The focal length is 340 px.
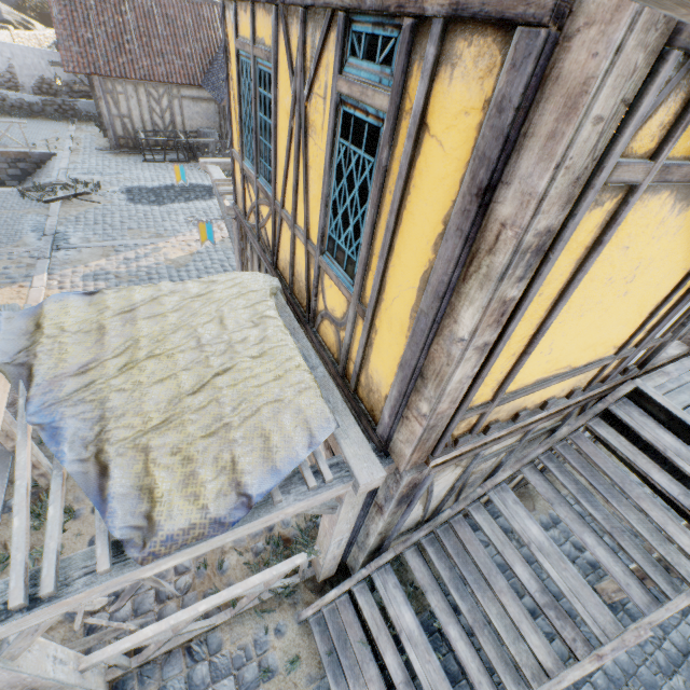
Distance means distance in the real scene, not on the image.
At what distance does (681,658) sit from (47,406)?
27.1 feet

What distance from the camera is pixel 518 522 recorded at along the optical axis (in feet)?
13.2

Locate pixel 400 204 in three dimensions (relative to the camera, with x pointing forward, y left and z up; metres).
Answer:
(2.17, -0.35, 0.88)

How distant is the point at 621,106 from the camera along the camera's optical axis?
51.6 inches

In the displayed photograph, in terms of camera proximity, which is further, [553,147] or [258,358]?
[258,358]

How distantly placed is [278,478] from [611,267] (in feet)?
8.85

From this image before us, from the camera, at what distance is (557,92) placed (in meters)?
1.30

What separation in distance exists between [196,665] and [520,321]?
516 cm

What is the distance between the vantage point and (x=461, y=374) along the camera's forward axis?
7.32ft

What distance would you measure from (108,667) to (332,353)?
14.4ft

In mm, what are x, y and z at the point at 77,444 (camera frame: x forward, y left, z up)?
(2615, 2031, -756)

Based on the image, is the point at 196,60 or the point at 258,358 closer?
the point at 258,358

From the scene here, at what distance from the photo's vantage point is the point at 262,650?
4207 mm

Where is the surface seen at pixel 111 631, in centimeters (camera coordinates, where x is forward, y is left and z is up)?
(413, 279, -343)

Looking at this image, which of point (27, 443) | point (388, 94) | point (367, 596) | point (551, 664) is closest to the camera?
point (388, 94)

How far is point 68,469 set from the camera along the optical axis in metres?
2.45

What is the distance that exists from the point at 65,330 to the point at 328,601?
4391mm

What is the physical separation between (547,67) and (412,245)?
3.35 feet

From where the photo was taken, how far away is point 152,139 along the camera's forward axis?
15.6m

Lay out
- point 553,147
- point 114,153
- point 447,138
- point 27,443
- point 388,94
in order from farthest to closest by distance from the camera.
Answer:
1. point 114,153
2. point 27,443
3. point 388,94
4. point 447,138
5. point 553,147

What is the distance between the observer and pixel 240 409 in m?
3.03

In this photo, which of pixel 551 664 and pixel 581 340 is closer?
pixel 581 340

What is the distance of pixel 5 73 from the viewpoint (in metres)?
18.1
